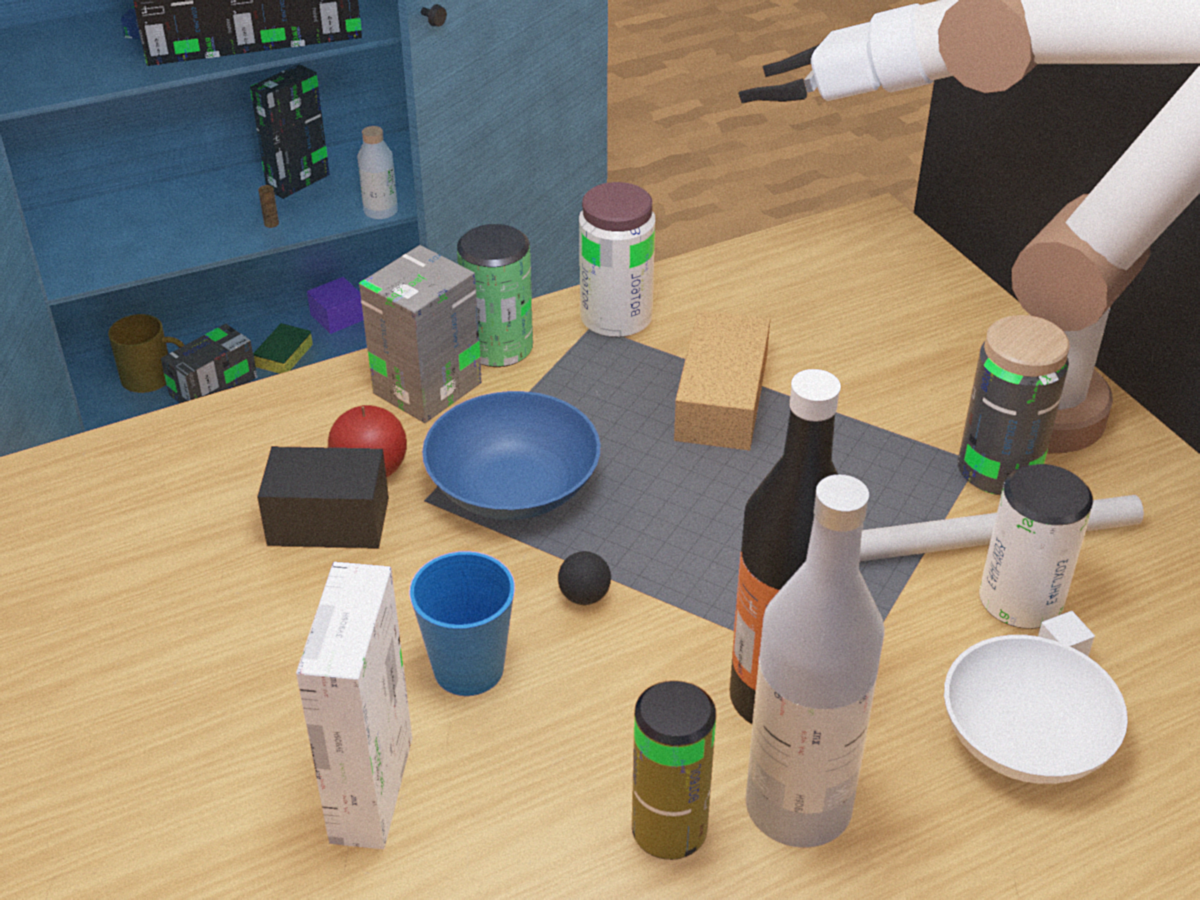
Please tell me the depth of the spot at 87,386 as seen from the camera. Use m. Roughly is fine. Answer: 2.6
Need to know how much deeper the spot at 774,132 is than the bowl located at 1034,708. Use m. Roughly is fine. Answer: 2.0
Where along the depth axis is the can located at 500,291, counting from the camera? Use m. Roughly is fine. Answer: 1.4
Estimate depth: the spot at 535,501. Use m. Roughly is fine. Answer: 1.3
